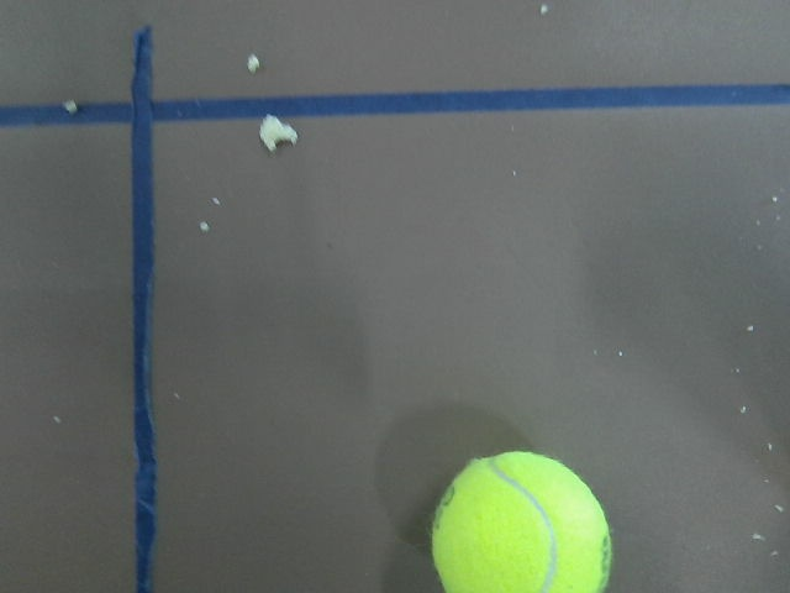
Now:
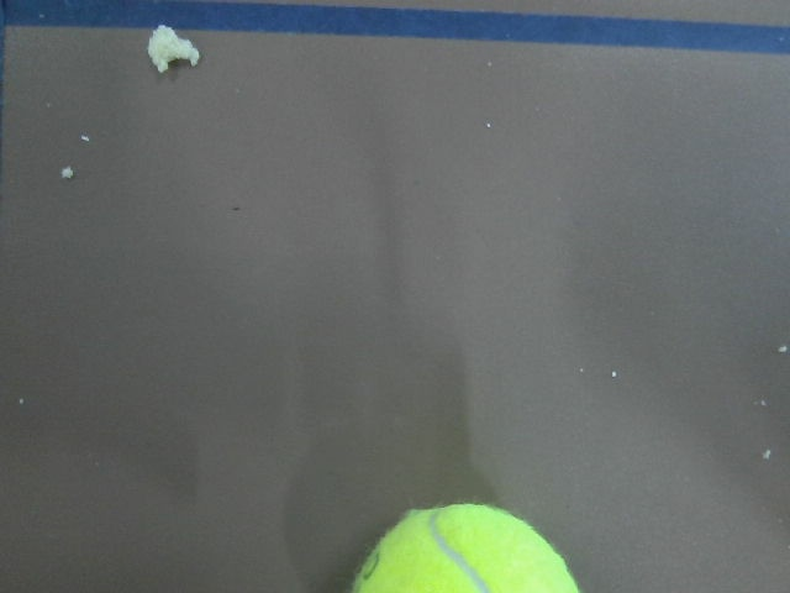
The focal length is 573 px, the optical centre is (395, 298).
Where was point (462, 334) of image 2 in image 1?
[503, 330]
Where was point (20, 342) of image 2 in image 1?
[178, 355]
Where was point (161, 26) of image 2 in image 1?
[268, 116]
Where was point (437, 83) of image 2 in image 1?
[474, 144]
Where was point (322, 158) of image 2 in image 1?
[392, 206]
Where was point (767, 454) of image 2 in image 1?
[743, 409]
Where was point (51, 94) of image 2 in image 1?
[190, 171]
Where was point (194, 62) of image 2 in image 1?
[294, 141]
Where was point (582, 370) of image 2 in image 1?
[595, 352]
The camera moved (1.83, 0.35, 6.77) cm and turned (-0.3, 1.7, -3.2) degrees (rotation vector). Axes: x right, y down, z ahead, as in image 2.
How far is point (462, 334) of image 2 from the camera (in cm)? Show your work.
Match in image 1: (503, 330)
Lens distortion: small
Corrected for the turn = (503, 330) rotated by (0.3, -1.7, 3.2) degrees = (484, 332)
Disparity in x = 484 - 462 = 22 px
Pixels from centre = 484 - 395 = 89 px
Depth = (focal length * move right - pixels from centre * move ahead) / disparity = (573 * 1.83 - 89 * 6.77) / 22 = (1048.59 - 602.53) / 22 = 446.06 / 22 = 20.3 cm
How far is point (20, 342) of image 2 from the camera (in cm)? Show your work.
Match in image 1: (178, 355)
Lens distortion: small
Corrected for the turn = (178, 355) rotated by (0.3, -1.7, 3.2) degrees = (156, 340)
Disparity in x = 156 - 20 = 136 px
Pixels from centre = 156 - 395 = -239 px
Depth = (focal length * move right - pixels from centre * move ahead) / disparity = (573 * 1.83 - (-239) * 6.77) / 136 = (1048.59 - (-1618.03)) / 136 = 2666.62 / 136 = 19.6 cm
